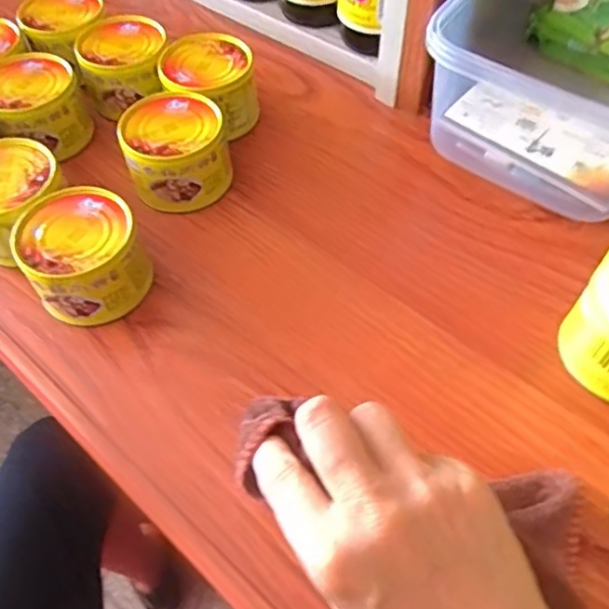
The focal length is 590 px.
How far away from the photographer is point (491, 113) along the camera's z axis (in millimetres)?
419

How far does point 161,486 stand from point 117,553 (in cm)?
76.6

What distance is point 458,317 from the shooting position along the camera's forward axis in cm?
36.9

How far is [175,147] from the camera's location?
15.11 inches

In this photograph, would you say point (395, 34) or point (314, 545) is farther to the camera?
point (395, 34)

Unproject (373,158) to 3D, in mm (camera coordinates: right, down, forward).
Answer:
(53, -112, 452)

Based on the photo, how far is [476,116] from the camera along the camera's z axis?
418 mm

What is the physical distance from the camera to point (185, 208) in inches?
16.24

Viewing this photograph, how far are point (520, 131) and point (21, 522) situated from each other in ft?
1.85

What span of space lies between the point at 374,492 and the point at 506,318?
19.6 cm

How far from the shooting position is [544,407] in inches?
13.05

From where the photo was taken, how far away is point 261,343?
1.161 feet

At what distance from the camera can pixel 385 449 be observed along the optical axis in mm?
225

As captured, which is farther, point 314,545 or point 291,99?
point 291,99

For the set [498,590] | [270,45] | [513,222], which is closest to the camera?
[498,590]

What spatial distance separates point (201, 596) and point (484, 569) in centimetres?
93.9

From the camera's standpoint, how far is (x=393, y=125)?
472 millimetres

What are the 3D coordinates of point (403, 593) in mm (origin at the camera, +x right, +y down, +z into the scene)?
(33, 98, 200)

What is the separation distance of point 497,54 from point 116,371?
15.14 inches

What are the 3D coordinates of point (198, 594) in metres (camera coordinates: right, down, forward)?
(-0.184, 0.503, 1.014)

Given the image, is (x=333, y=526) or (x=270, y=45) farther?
(x=270, y=45)

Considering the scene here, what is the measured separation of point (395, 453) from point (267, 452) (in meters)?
0.06

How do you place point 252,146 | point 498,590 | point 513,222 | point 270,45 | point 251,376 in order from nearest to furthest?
point 498,590
point 251,376
point 513,222
point 252,146
point 270,45
